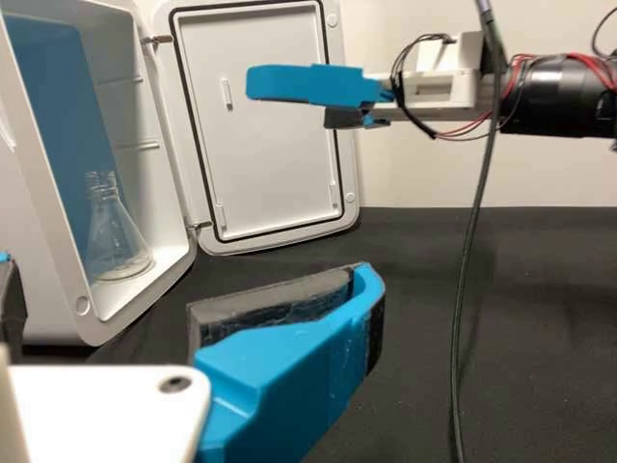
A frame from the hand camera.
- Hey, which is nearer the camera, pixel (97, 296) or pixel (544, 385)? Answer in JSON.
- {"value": "pixel (544, 385)"}
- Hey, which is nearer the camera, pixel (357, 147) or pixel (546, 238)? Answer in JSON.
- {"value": "pixel (546, 238)"}
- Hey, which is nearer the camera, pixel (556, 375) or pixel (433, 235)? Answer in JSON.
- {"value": "pixel (556, 375)"}
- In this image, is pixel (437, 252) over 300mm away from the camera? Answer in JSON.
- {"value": true}
